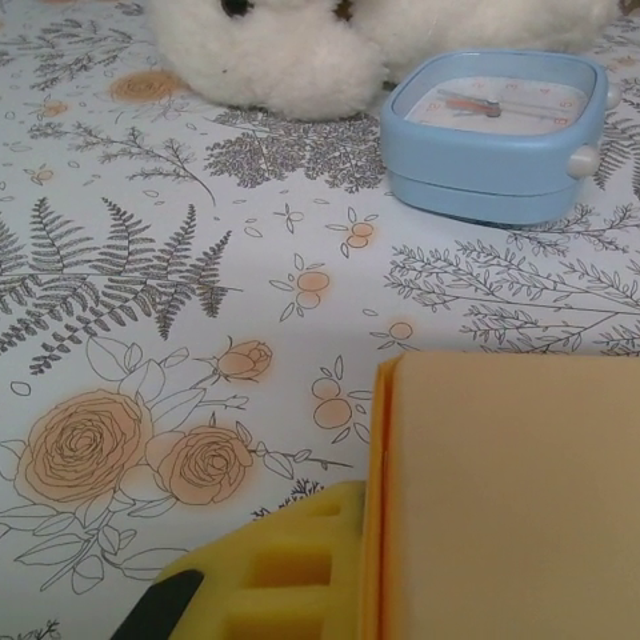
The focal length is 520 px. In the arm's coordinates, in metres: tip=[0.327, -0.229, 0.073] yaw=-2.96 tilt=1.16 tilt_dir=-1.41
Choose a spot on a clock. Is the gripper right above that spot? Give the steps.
Clock: pixel (490, 150)
Going straight down, the gripper lands at: (374, 592)
Gap right in the picture ≈ 0.042 m
Gap up in the picture ≈ 0.142 m
Picture right, in the arm's axes = (cos(yaw), sin(yaw)) = (cos(-2.96), sin(-2.96)) = (-0.984, -0.181)
Picture up, in the arm's axes = (-sin(yaw), cos(yaw)) = (0.181, -0.984)
Move = gap right × picture right + gap up × picture up = 0.042 × (-0.984, -0.181) + 0.142 × (0.181, -0.984) = (-0.016, -0.147) m
New position = tip + move = (0.327, -0.229) + (-0.016, -0.147) = (0.311, -0.376) m
Distance to move = √((-0.016)² + (-0.147)²) = 0.148 m
Lined up (within 0.02 m)? 0.148 ≥ 0.02, so no
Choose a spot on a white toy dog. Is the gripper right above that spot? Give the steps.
White toy dog: pixel (294, 59)
Going straight down, the gripper lands at: (374, 592)
Gap right in the picture ≈ -0.040 m
Gap up in the picture ≈ 0.228 m
Picture right, in the arm's axes = (cos(yaw), sin(yaw)) = (cos(-2.96), sin(-2.96)) = (-0.984, -0.181)
Picture up, in the arm's axes = (-sin(yaw), cos(yaw)) = (0.181, -0.984)
Move = gap right × picture right + gap up × picture up = -0.040 × (-0.984, -0.181) + 0.228 × (0.181, -0.984) = (0.081, -0.217) m
New position = tip + move = (0.327, -0.229) + (0.081, -0.217) = (0.408, -0.446) m
Distance to move = √(0.081² + (-0.217)²) = 0.232 m
Lined up (within 0.02 m)? 0.232 ≥ 0.02, so no
